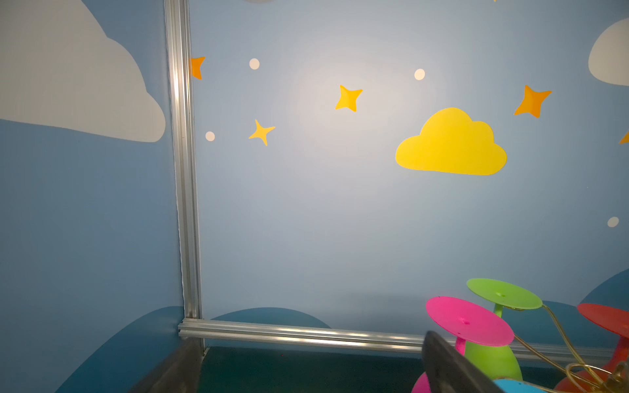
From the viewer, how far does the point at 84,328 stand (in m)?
0.317

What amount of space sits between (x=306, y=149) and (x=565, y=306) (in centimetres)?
77.5

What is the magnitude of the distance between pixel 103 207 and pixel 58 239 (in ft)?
0.223

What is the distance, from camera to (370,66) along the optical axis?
46.1cm

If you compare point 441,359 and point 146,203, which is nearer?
point 441,359

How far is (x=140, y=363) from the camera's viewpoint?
0.425 m

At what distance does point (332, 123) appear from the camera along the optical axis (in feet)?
1.596

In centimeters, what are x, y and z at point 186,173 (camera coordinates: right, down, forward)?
(-27.5, -9.5, 49.4)

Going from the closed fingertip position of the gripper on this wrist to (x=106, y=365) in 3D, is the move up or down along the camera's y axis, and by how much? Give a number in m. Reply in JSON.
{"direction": "down", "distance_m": 0.167}

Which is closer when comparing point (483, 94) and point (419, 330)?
point (483, 94)

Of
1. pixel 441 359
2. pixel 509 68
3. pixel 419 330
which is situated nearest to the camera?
pixel 441 359

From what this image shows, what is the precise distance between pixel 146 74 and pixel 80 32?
0.355 feet

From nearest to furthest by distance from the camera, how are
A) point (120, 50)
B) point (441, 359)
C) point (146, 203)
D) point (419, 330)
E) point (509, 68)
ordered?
1. point (441, 359)
2. point (120, 50)
3. point (146, 203)
4. point (509, 68)
5. point (419, 330)

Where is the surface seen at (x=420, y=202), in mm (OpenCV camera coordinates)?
(264, -35, 524)

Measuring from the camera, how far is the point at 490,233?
539 mm

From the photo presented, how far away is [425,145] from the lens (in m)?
0.495

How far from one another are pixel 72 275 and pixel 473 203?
0.750 m

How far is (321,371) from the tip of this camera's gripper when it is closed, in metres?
0.548

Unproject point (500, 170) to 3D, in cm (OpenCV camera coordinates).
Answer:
(43.6, -10.3, 50.5)

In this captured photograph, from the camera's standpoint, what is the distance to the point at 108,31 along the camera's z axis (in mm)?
323

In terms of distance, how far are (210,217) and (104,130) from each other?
0.822 feet

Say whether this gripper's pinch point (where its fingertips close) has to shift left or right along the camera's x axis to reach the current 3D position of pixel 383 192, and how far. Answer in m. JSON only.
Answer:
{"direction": "right", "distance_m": 0.174}

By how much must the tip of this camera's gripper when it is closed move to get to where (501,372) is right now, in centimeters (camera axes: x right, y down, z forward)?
(24.2, 12.9, 18.3)

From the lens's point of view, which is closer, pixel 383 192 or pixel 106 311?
pixel 106 311

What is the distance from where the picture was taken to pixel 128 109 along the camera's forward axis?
36.4 cm

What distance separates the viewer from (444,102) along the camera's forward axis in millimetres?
474

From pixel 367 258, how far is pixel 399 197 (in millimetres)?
159
